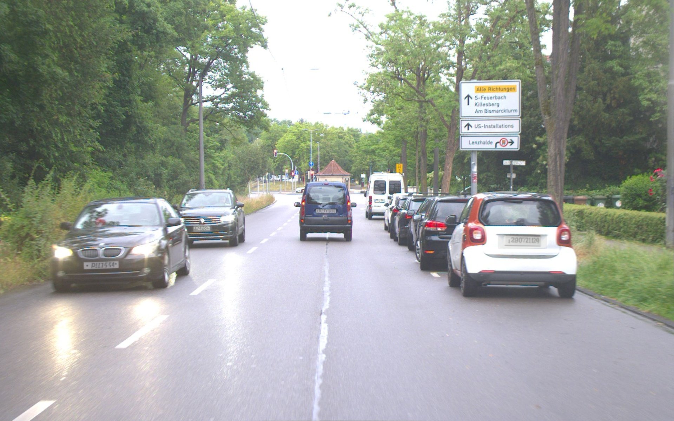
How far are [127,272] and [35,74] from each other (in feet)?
75.4

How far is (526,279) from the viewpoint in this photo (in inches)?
677

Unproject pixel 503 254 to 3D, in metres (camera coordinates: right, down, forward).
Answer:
(2.43, 0.70, 17.33)

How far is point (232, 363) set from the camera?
417 inches

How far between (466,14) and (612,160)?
11217 mm

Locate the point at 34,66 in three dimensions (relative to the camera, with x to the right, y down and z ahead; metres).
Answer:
(-10.08, -4.67, 40.37)

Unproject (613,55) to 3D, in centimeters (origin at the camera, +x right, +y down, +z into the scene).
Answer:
(1381, -745, 5962)

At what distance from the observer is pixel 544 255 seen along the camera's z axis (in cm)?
1732

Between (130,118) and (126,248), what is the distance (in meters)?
46.9

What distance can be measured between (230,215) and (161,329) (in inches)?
814

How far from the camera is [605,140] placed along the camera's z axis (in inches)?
2312

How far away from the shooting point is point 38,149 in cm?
4695

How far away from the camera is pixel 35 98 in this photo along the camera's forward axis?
1659 inches

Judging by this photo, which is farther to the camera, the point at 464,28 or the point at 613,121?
the point at 613,121

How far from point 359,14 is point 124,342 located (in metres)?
50.0

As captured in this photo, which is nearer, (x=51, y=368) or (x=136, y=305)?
(x=51, y=368)

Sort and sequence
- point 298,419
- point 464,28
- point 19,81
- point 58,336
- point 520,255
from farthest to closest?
point 464,28 > point 19,81 > point 520,255 > point 58,336 > point 298,419

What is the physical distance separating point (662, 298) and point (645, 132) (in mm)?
44274

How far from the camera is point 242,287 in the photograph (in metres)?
18.6

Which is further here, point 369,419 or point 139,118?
point 139,118

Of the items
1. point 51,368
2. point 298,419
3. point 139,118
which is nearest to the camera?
point 298,419

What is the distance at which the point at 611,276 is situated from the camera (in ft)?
64.9

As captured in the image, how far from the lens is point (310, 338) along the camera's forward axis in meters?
12.4
